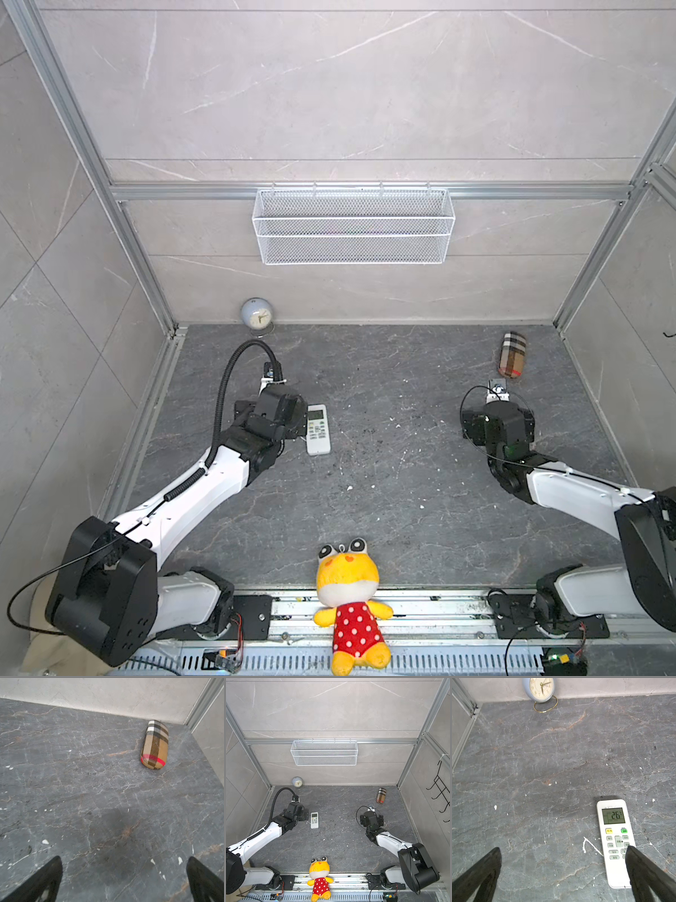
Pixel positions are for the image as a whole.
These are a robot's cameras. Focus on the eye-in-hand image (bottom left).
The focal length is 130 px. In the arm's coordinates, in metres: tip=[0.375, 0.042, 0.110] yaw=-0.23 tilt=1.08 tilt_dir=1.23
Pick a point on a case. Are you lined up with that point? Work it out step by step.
Case: pixel (155, 745)
Spot straight below the gripper: (109, 871)
Error right in the image ≈ 0.088 m
Error up in the image ≈ 0.234 m
Image right, in the arm's axes = (cos(yaw), sin(yaw)) = (cos(-0.23), sin(-0.23)) = (0.974, -0.228)
Image up, in the arm's axes = (-sin(yaw), cos(yaw)) = (0.228, 0.974)
Move = error right * image right + error up * image up = 0.088 * (0.974, -0.228) + 0.234 * (0.228, 0.974) = (0.139, 0.208) m
New position = tip + move = (0.375, 0.042) + (0.139, 0.208) = (0.514, 0.250) m
Distance to move = sqrt(0.139^2 + 0.208^2) = 0.250 m
Lined up (within 0.02 m)? 0.250 >= 0.02, so no
